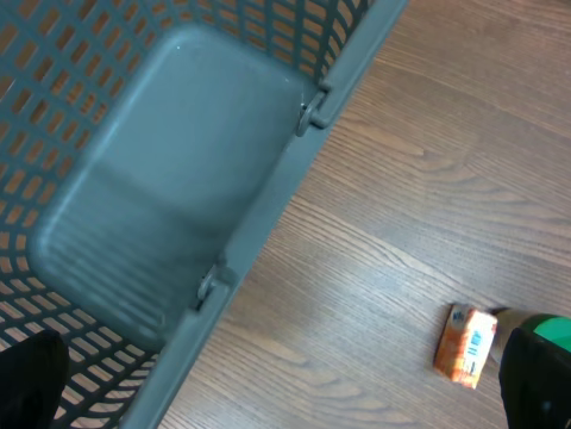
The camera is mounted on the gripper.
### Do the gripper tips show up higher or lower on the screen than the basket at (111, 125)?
lower

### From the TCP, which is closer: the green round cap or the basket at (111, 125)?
the green round cap

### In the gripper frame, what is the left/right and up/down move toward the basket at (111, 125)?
left 19.8 cm; down 3.6 cm

